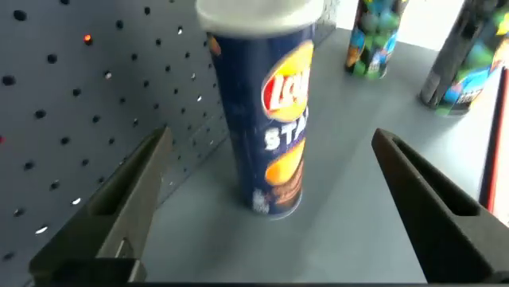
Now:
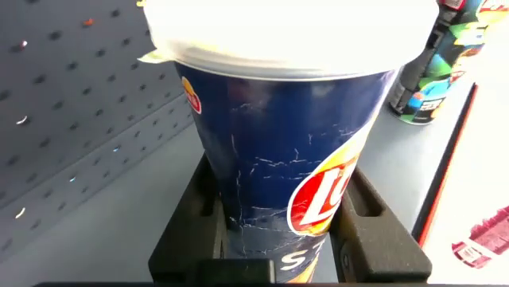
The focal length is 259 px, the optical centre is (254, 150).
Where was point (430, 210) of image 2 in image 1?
[487, 209]
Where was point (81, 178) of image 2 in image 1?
hidden
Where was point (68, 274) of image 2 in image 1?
out of view
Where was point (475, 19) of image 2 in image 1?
out of view
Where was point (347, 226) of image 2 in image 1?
on the gripper
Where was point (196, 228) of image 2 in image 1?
on the gripper
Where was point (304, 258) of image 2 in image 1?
on the gripper
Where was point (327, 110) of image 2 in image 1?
on the gripper
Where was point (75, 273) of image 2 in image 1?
out of view
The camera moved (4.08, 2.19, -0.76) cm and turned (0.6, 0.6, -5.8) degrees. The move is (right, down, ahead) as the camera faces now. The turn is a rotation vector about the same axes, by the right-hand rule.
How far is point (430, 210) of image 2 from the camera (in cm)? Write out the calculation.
Match in image 1: (487, 209)
Lens distortion: small
Corrected for the turn = (487, 209) rotated by (-0.6, -0.6, 5.8) degrees = (476, 234)
Shift in x = 476 − 430 = 46 px
Pixels from centre = 476 − 254 = 222 px
Depth = (focal length × move right − pixels from centre × move ahead) ÷ shift = (259 × 4.08 − 222 × (-0.76)) ÷ 46 = (1056.72 − (-168.72)) ÷ 46 = 1225.44 ÷ 46 = 26.6 cm
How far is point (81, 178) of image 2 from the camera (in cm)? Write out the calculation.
Match in image 1: hidden, so can't triangulate
Depth ≈ 26.1 cm
